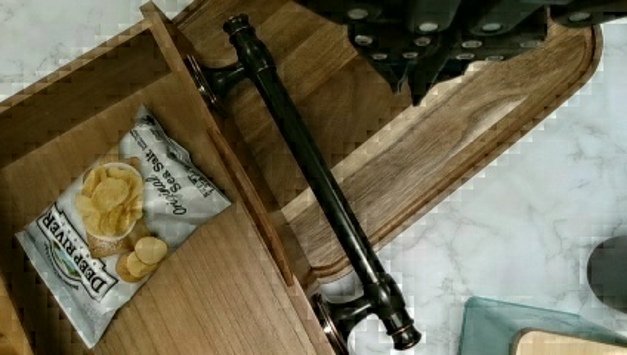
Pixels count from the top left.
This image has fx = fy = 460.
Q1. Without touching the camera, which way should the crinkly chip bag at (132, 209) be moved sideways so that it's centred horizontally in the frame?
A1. right

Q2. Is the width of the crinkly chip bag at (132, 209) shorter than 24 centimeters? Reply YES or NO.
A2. YES

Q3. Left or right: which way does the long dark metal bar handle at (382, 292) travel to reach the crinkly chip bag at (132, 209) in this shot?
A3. left

